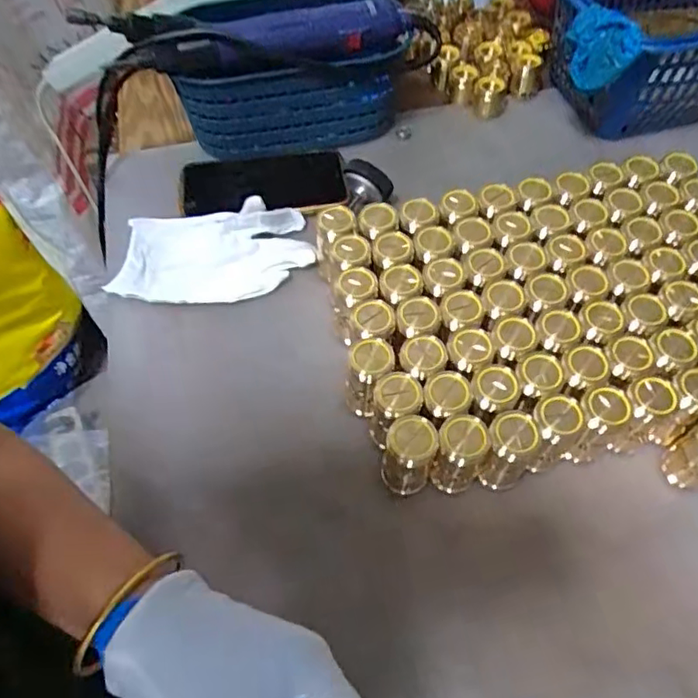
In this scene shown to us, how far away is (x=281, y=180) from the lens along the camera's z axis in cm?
59.4

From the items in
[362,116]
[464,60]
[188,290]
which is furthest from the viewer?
[464,60]

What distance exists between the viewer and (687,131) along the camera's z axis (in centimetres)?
60.4

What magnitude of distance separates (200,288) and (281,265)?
6.9 cm

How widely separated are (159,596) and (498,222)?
0.35 m

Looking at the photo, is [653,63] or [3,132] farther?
[3,132]

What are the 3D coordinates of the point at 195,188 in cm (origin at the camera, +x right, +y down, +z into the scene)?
(-15.2, -15.9, 58.7)

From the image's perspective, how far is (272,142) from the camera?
570mm

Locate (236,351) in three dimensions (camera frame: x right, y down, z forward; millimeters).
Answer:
(-89, 2, 470)

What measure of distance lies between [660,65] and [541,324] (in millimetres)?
280

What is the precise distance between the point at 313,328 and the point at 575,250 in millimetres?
209

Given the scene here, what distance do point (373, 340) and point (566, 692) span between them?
238 mm

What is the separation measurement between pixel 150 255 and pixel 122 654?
35.3cm

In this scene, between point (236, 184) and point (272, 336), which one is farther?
point (236, 184)

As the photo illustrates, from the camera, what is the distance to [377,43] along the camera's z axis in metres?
0.54

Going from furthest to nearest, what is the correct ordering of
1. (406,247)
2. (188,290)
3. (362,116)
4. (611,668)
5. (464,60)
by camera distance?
(464,60) > (362,116) > (188,290) > (406,247) > (611,668)

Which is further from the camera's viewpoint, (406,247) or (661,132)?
(661,132)

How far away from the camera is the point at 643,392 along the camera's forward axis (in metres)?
0.38

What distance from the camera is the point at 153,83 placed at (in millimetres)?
632

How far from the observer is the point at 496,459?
0.38 metres

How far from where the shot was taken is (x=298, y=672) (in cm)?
23.1

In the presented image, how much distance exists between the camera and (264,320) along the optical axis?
47.8 centimetres

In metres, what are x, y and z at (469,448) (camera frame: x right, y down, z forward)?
(0.074, 0.061, 0.365)
